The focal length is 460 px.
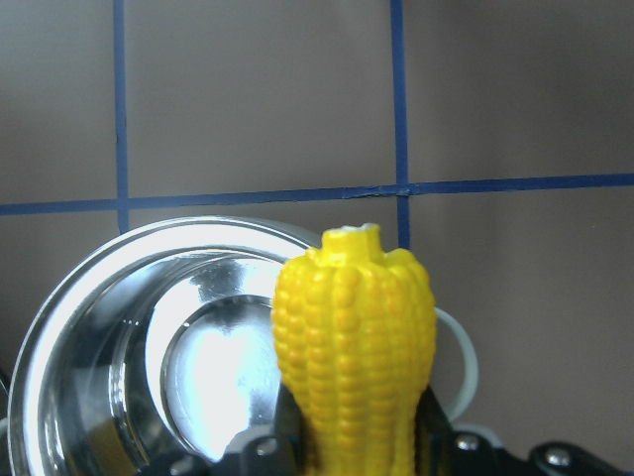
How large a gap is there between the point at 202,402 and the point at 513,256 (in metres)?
0.275

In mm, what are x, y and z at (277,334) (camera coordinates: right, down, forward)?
(-12, 28, 136)

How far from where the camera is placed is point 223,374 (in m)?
0.362

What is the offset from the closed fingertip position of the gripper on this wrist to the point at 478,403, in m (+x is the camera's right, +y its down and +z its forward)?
(0.118, 0.074, 0.211)

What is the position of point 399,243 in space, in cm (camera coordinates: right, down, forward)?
(6.7, 0.3, 38.1)

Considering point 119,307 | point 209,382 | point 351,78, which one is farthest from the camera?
point 351,78

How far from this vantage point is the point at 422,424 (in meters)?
0.129

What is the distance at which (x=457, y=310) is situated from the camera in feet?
1.232

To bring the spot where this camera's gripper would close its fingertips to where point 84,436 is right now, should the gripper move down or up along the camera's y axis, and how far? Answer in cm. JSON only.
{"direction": "down", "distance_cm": 7.1}

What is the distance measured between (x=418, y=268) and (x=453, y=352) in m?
0.264

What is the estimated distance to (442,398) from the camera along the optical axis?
0.374 meters

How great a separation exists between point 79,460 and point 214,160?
242mm

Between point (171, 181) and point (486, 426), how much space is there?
0.332m

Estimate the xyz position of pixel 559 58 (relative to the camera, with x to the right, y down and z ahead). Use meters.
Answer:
(0.197, -0.148, 0.375)

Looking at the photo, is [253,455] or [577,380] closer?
[253,455]

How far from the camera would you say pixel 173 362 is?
0.362m

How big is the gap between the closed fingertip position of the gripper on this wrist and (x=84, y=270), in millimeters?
189

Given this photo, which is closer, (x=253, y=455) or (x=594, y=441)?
(x=253, y=455)

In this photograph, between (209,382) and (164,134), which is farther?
(164,134)

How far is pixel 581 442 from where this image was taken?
364mm

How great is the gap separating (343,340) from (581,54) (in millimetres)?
371

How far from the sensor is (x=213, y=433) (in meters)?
0.361

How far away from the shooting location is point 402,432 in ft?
0.431

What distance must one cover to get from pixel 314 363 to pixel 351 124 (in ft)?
0.960

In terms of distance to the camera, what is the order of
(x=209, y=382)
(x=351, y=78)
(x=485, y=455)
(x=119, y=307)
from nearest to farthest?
(x=485, y=455) < (x=119, y=307) < (x=209, y=382) < (x=351, y=78)

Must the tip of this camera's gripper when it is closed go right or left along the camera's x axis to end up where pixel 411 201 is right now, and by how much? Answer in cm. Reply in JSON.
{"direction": "right", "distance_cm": 6.5}

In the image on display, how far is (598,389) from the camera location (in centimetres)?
36.5
